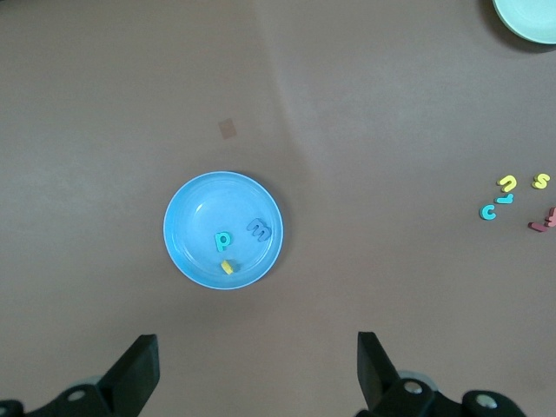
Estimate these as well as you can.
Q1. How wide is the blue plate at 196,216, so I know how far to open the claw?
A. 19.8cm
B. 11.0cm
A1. A. 19.8cm

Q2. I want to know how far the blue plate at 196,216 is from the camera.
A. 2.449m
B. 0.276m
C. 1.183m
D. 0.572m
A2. D. 0.572m

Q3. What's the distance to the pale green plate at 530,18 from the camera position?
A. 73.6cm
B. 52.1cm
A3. B. 52.1cm

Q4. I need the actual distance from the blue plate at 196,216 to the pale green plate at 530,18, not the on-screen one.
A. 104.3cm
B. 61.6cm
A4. B. 61.6cm

